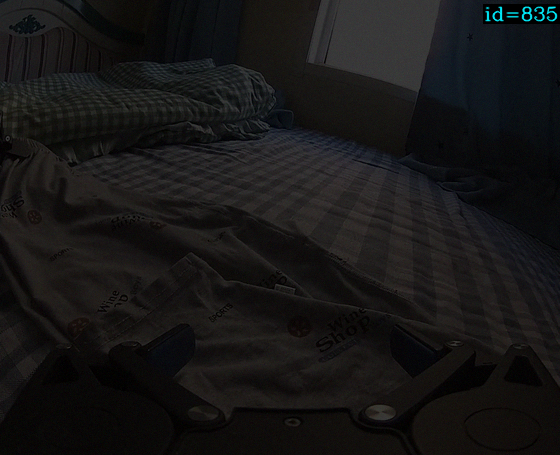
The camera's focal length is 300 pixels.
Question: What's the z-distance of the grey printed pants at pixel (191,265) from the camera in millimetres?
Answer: 215

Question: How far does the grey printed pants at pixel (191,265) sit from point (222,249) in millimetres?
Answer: 42

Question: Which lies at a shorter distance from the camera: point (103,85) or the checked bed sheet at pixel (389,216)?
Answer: checked bed sheet at pixel (389,216)

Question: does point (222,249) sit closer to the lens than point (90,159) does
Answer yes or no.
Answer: yes

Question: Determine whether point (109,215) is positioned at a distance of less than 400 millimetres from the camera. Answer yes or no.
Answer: yes

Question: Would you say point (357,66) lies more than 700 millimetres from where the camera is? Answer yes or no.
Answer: yes

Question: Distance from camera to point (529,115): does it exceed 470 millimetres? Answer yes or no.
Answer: yes

